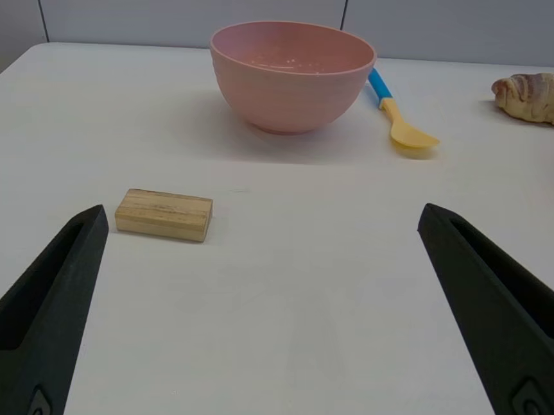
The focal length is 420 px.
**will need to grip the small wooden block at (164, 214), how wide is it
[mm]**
31 mm

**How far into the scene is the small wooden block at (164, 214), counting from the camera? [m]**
0.273 m

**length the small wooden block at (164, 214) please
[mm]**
63 mm

